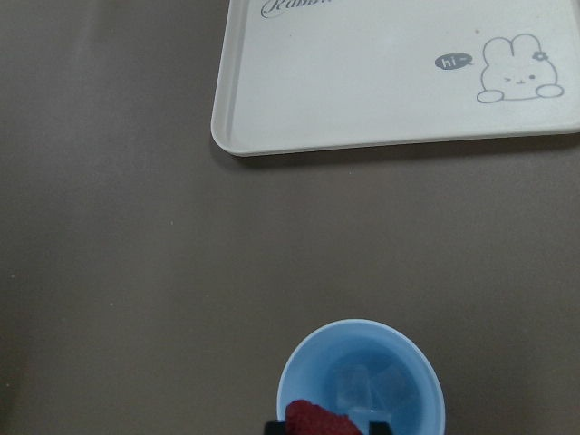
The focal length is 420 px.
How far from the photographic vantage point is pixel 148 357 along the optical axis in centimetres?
31.5

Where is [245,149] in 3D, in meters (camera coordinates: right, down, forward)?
(-0.040, -0.057, 0.360)

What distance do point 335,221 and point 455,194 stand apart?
0.290ft

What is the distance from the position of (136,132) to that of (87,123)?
0.202ft

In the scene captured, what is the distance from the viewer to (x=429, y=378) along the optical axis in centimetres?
19.5

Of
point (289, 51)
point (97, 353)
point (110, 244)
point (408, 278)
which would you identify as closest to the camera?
point (408, 278)

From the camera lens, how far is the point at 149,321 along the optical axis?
325mm

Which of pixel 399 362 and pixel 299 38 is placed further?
pixel 299 38

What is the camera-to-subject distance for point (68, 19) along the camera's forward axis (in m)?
0.492

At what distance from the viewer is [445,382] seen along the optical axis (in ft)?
0.856

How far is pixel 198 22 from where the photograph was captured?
436 millimetres

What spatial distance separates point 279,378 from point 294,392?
2.99 inches

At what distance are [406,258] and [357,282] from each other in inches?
1.50

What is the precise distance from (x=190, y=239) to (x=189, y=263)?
20 millimetres

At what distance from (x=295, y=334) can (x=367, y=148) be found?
15.5 cm

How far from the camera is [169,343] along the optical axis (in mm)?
315

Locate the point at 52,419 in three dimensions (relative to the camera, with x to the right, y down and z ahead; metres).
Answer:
(-0.180, 0.153, 0.315)

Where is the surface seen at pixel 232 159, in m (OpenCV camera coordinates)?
(-0.051, -0.049, 0.362)

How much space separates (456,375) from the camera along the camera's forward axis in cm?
26.1

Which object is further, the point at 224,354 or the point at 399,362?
the point at 224,354

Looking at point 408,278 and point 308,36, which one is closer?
point 408,278

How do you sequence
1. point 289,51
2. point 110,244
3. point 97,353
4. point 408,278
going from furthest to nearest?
point 289,51 > point 110,244 > point 97,353 > point 408,278

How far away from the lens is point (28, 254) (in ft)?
1.242
